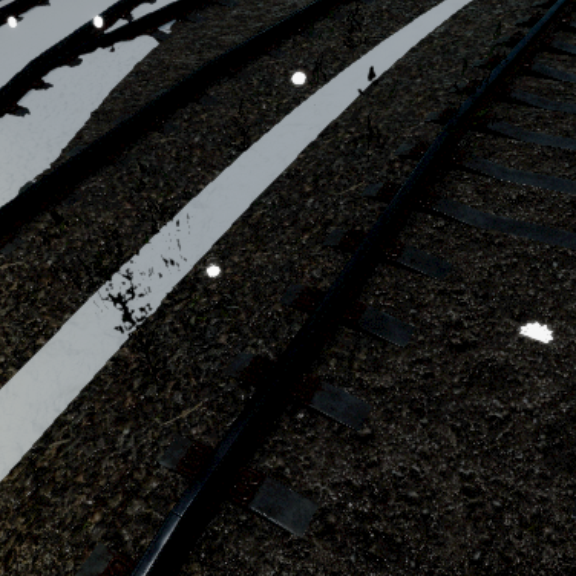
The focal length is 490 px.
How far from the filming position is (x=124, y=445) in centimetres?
262

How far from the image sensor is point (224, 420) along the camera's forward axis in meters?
2.69

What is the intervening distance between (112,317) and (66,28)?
638cm

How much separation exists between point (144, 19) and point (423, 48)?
12.9ft

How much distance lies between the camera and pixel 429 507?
7.65 ft

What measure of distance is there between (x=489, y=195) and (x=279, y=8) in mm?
5561

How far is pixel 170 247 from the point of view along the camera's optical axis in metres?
4.16

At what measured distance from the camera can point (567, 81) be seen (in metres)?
5.78

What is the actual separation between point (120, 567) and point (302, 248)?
2572 millimetres

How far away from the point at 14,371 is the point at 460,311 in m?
3.01

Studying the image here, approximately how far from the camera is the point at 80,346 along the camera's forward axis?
333 centimetres

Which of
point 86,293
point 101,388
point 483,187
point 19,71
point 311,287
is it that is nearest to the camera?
point 101,388

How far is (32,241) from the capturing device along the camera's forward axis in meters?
4.05

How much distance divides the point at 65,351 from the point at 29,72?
453 cm

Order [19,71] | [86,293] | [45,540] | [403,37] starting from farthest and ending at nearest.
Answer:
[403,37], [19,71], [86,293], [45,540]

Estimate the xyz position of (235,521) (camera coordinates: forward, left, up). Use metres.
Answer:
(2.25, 0.26, -1.15)

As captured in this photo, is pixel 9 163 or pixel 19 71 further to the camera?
pixel 19 71

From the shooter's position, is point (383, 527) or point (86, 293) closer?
point (383, 527)

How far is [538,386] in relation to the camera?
288 centimetres

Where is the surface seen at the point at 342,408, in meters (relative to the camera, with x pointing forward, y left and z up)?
(2.74, -0.30, -0.69)

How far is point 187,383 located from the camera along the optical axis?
2930 millimetres

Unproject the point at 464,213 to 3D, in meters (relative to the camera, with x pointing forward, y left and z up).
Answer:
(4.10, -1.33, 0.53)

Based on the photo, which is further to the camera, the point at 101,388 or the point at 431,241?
the point at 431,241
